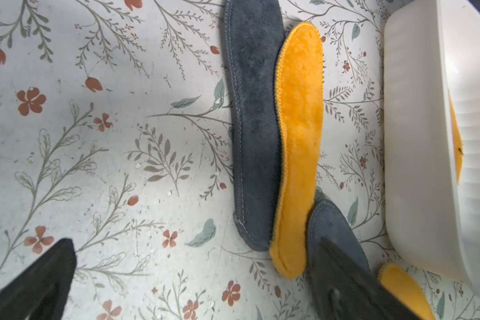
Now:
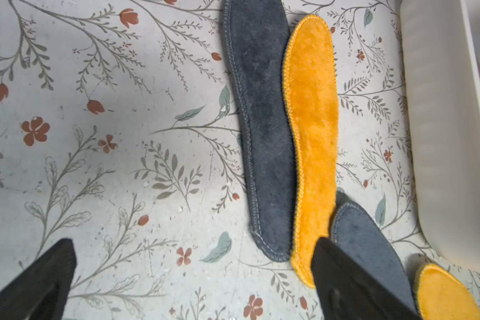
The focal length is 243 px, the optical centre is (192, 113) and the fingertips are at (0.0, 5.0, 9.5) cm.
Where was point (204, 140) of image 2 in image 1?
[197, 129]
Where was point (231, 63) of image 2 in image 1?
[229, 57]
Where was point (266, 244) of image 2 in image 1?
[248, 233]
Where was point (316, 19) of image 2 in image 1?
[310, 26]
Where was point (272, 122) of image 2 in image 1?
[262, 119]
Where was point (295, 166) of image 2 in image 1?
[280, 162]
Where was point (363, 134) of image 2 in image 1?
[343, 140]
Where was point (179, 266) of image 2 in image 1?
[165, 247]
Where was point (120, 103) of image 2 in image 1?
[118, 84]
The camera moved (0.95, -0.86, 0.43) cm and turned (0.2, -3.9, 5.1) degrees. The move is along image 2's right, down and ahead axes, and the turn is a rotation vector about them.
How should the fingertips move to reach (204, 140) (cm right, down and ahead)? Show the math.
Match in image 1: (197, 129)
Lens distortion: small
Without the rotation = (197, 129) rotated by (-0.2, 3.9, -5.1) degrees = (215, 129)
Shift in x = 215 − 204 = 11 px
Pixels from centre = 215 − 192 = 23 px
Depth = (focal length × move right − pixels from centre × move ahead) ÷ shift = (243 × 0.95 − 23 × 0.43) ÷ 11 = (230.85 − 9.89) ÷ 11 = 220.96 ÷ 11 = 20.1 cm
Right of the camera = (x − centre x) × depth ÷ focal length = (204 − 192) × 20.1 ÷ 243 = 1.0 cm
Down from the camera = (y − centre y) × depth ÷ focal length = (140 − 113) × 20.1 ÷ 243 = 2.2 cm
Offset = (right, down, depth) − fingertips = (1.0, 2.2, 20.1) − (0.0, 5.0, 9.5) = (1.0, -2.8, 10.6) cm
Would closing now pinch that exact spot? no
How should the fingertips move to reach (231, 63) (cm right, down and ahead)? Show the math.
Match in image 1: (229, 57)
Lens distortion: small
Without the rotation = (229, 57) rotated by (-0.2, 3.9, -5.1) degrees = (241, 53)
Shift in x = 241 − 231 = 10 px
Pixels from centre = 241 − 192 = 49 px
Depth = (focal length × move right − pixels from centre × move ahead) ÷ shift = (243 × 0.95 − 49 × 0.43) ÷ 10 = (230.85 − 21.07) ÷ 10 = 209.78 ÷ 10 = 21.0 cm
Right of the camera ≈ 3.4 cm
Down from the camera ≈ -4.1 cm
Offset = (right, down, depth) − fingertips = (3.4, -4.1, 21.0) − (0.0, 5.0, 9.5) = (3.4, -9.1, 11.5) cm
Would closing now pinch that exact spot? no
